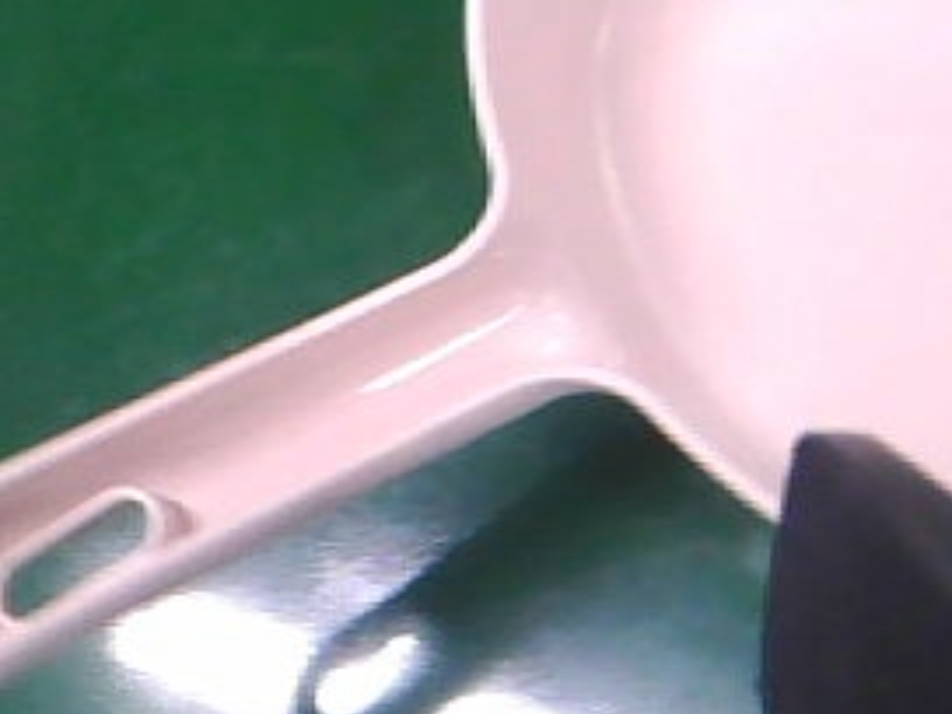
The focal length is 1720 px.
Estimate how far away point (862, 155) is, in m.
0.347
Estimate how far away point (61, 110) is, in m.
0.427
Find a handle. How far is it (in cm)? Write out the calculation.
Location: (348, 400)
Edges: (175, 387), (254, 539)
Size in the image = sqrt((254 - 175)**2 + (539 - 387)**2) = 171 px
Real size ~ 2.8 cm
Distance = focal length * real size / size in the image = 1720 * 2.8 / 171 = 28.2 cm
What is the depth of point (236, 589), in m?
0.360
